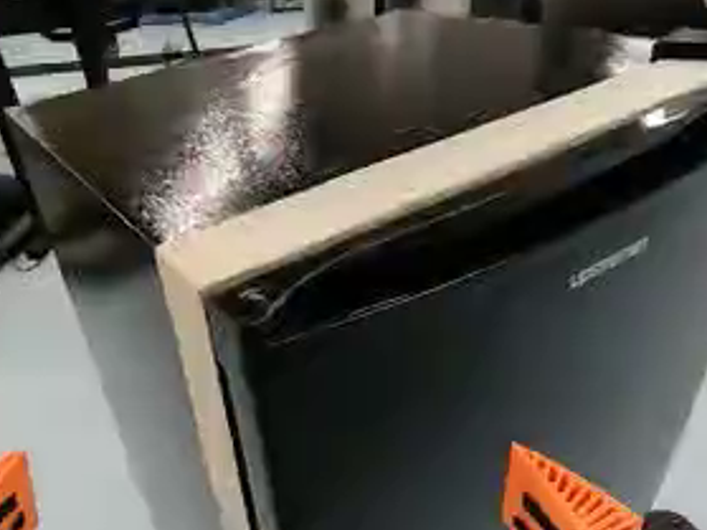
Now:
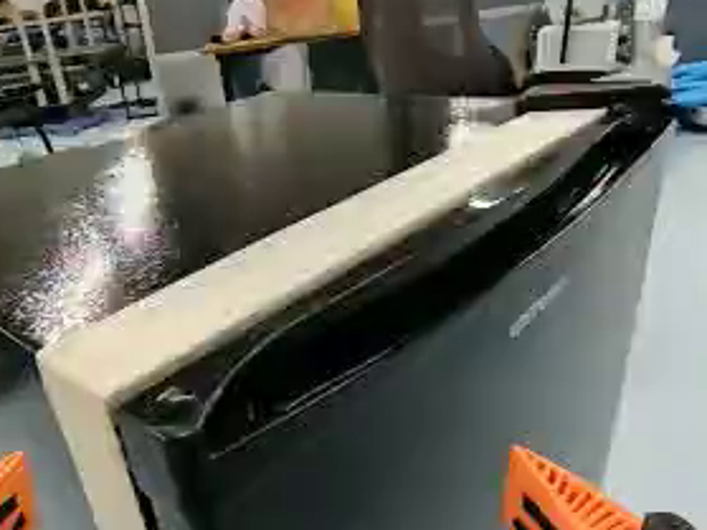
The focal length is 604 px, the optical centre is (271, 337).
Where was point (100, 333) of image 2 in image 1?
[207, 237]
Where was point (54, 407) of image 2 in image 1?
[164, 289]
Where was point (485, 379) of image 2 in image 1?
[543, 320]
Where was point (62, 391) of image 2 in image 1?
[170, 279]
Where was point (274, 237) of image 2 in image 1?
[368, 168]
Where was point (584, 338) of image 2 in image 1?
[670, 298]
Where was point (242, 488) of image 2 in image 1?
[299, 371]
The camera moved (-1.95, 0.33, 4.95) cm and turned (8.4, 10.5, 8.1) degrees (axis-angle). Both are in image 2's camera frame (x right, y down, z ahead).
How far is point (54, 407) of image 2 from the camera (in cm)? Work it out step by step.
Same point in image 1: (164, 289)
Lens distortion: small
Corrected for the turn = (164, 289) rotated by (-8.4, -10.5, -8.1) degrees = (45, 402)
Shift in x = 45 - 54 = -9 px, too small to triangulate
Depth by eye ≈ 22.7 cm
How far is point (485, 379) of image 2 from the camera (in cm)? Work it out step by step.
Same point in image 1: (543, 320)
Lens distortion: small
Corrected for the turn = (543, 320) rotated by (-8.4, -10.5, -8.1) degrees = (421, 379)
Shift in x = 421 - 485 = -64 px
Pixels from centre = 421 - 271 = 150 px
Depth = (focal length * move right - pixels from centre * move ahead) / shift = (604 * (-1.95) - 150 * 4.95) / (-64) = (-1177.8 - 742.5) / (-64) = -1920.3 / (-64) = 30.0 cm
